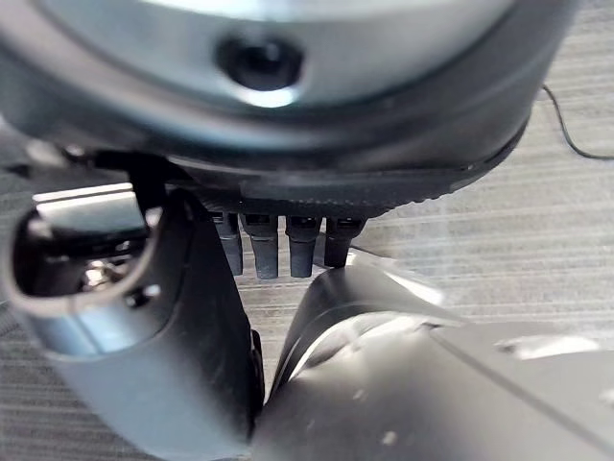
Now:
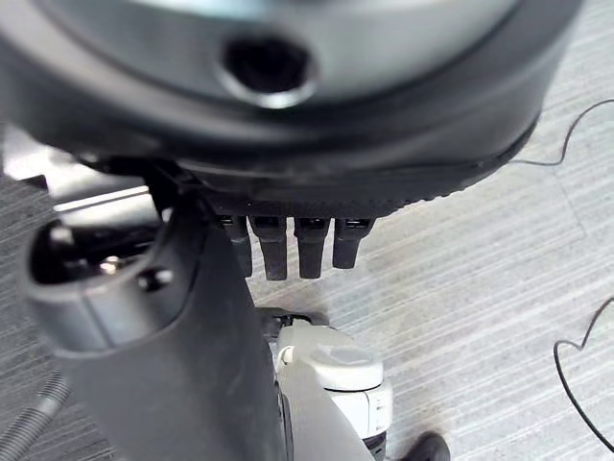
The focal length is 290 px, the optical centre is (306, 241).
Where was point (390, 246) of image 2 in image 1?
[478, 212]
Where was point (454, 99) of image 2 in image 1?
moved
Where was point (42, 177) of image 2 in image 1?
moved
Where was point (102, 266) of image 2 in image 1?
moved
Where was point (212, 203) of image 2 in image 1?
on the gripper
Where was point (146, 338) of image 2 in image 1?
moved
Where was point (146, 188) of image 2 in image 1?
moved
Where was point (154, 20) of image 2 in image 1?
moved
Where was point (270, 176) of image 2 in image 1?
on the gripper
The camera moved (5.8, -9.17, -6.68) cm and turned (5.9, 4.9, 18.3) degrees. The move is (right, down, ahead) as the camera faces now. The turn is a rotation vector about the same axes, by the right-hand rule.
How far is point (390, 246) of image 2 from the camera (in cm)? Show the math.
In image 1: (478, 212)
Lens distortion: small
Without the rotation = (478, 212) rotated by (-5.9, -4.9, -18.3) degrees = (432, 196)
Disparity in y = 196 - 246 = -50 px
Pixels from centre = 196 - 241 = -45 px
Depth = (focal length * move down - pixels from centre * move ahead) / disparity = (290 * (-9.17) - (-45) * (-6.68)) / (-50) = (-2659.3 - 300.6) / (-50) = -2959.9 / (-50) = 59.2 cm
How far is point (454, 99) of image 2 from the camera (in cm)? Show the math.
In image 1: it moved, so can't triangulate
Depth ≈ 5.2 cm
